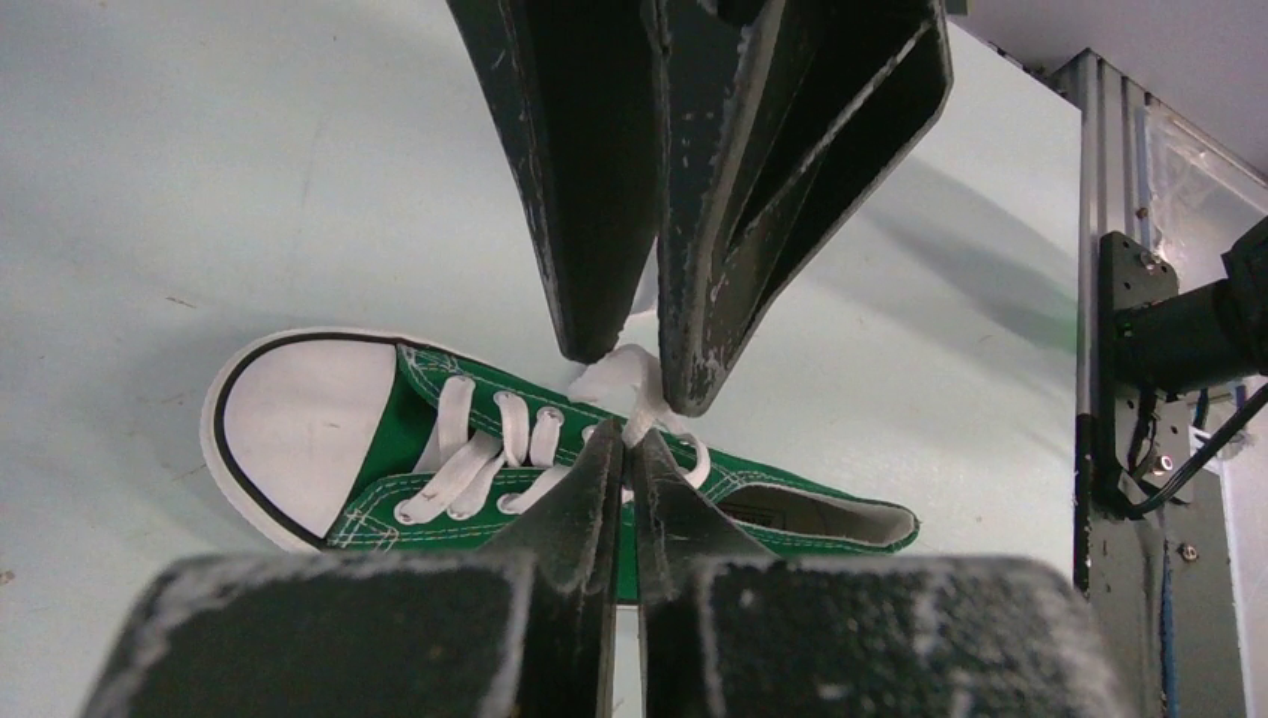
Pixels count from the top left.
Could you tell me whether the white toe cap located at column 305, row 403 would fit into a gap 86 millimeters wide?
Yes

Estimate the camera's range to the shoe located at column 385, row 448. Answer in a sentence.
Its depth is about 218 millimeters.

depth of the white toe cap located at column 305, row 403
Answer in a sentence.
I'd say 215 millimeters.

